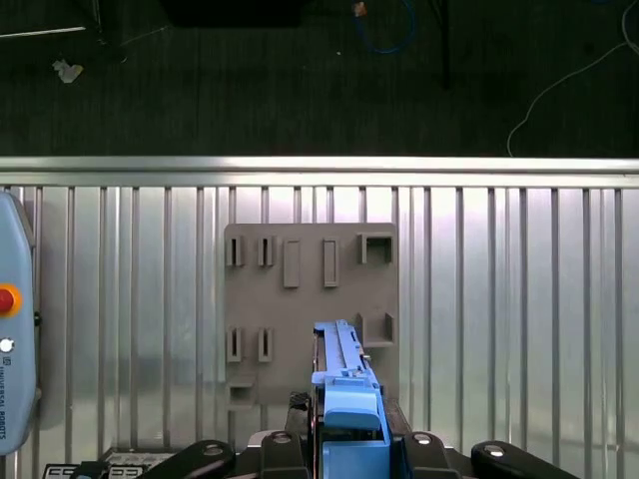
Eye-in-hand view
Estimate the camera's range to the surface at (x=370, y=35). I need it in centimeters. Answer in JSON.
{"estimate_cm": 132.4}
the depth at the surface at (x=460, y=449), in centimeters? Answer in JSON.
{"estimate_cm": 48.4}
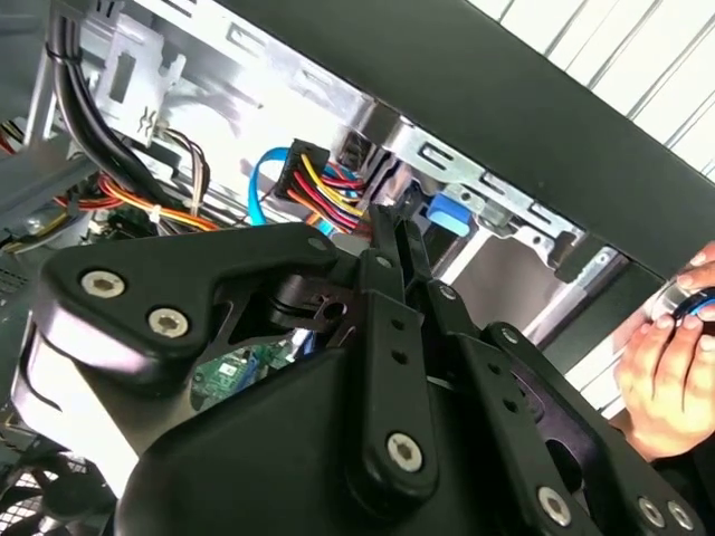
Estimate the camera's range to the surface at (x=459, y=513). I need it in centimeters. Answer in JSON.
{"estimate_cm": 6.7}
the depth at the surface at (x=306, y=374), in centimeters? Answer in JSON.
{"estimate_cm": 7.9}
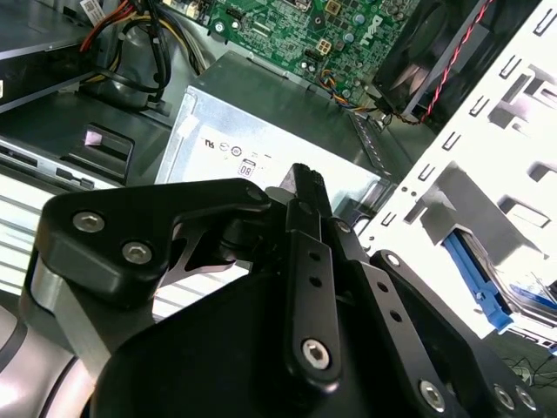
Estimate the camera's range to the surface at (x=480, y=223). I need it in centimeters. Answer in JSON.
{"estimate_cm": 31.5}
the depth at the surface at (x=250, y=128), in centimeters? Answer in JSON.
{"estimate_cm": 20.7}
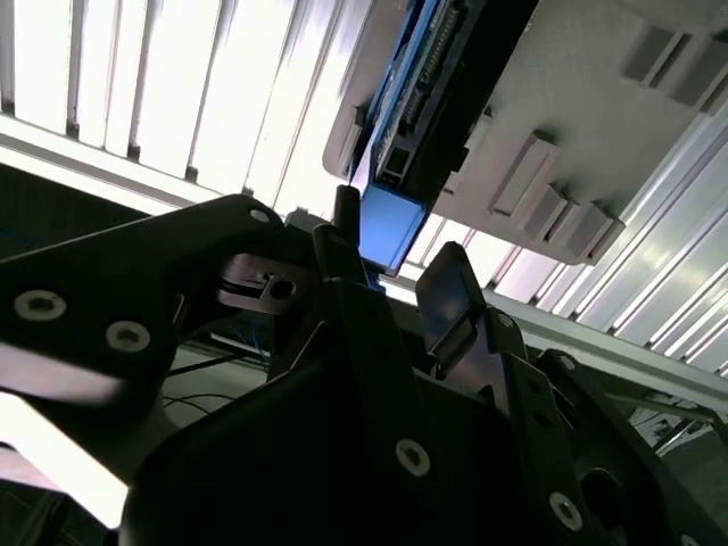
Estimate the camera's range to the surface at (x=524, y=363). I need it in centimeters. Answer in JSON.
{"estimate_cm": 10.1}
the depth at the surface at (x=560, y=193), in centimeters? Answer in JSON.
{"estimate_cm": 29.3}
